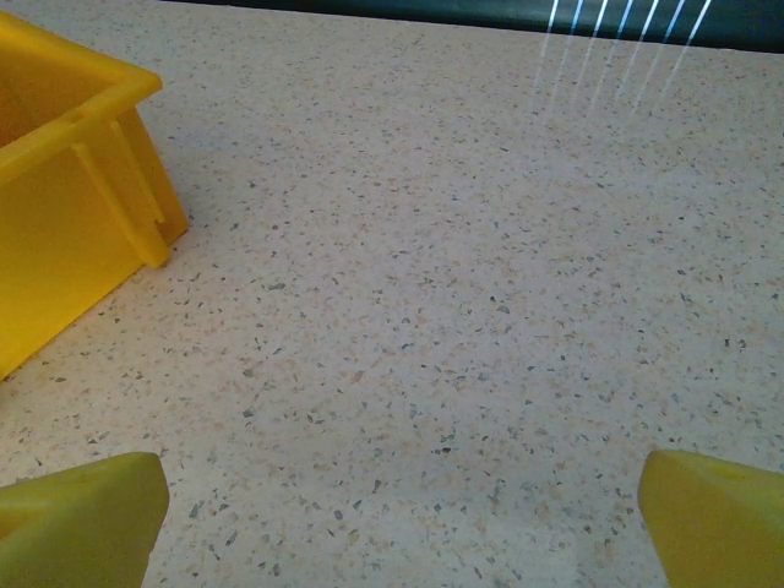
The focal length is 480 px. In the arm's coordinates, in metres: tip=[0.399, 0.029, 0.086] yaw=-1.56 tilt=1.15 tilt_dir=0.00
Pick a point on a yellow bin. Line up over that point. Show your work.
Yellow bin: at (91, 211)
Going straight down, the gripper lands at: (392, 559)
Gap right in the picture ≈ -0.116 m
Gap up in the picture ≈ 0.108 m
Picture right, in the arm's axes = (cos(yaw), sin(yaw)) = (cos(-1.56), sin(-1.56)) = (0.011, -1.000)
Picture up, in the arm's axes = (-sin(yaw), cos(yaw)) = (1.000, 0.011)
Move = gap right × picture right + gap up × picture up = -0.116 × (0.011, -1.000) + 0.108 × (1.000, 0.011) = (0.107, 0.117) m
New position = tip + move = (0.399, 0.029) + (0.107, 0.117) = (0.506, 0.146) m
Distance to move = √(0.107² + 0.117²) = 0.159 m
Lined up before the move (within 0.02 m)? 0.159 ≥ 0.02, so no
